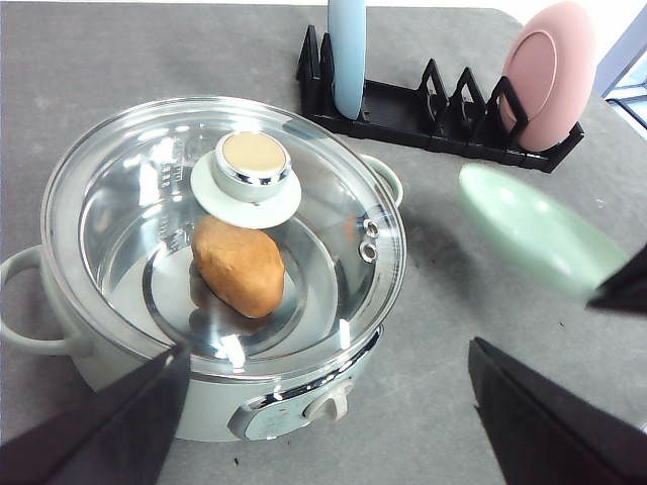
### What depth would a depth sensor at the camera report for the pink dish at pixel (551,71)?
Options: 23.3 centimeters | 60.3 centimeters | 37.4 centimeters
60.3 centimeters

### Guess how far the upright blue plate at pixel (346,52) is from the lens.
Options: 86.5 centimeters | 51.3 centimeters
51.3 centimeters

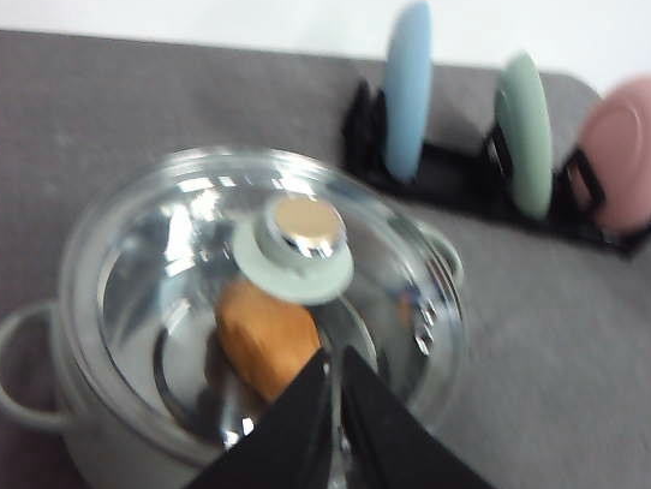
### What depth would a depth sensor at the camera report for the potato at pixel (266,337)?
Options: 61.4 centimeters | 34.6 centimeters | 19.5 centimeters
34.6 centimeters

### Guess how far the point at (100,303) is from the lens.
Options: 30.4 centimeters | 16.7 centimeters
30.4 centimeters

